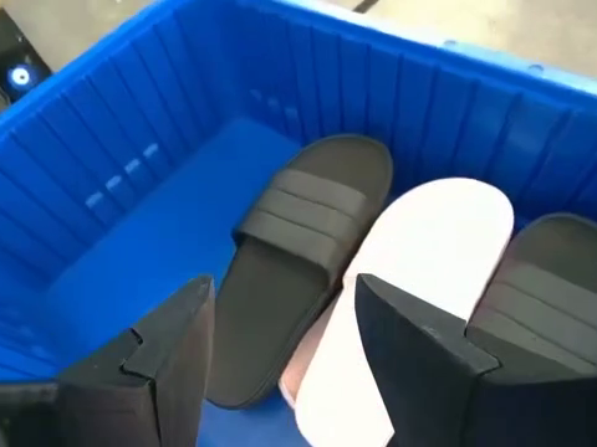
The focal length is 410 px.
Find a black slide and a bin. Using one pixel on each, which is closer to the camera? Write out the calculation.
Black slide: pixel (305, 225), depth ≈ 34.8 cm
Bin: pixel (78, 209), depth ≈ 48.7 cm
Depths: 34.8 < 48.7
Closer: black slide
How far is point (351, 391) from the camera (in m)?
0.32
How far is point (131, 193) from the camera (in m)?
0.53
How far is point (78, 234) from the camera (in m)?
0.50
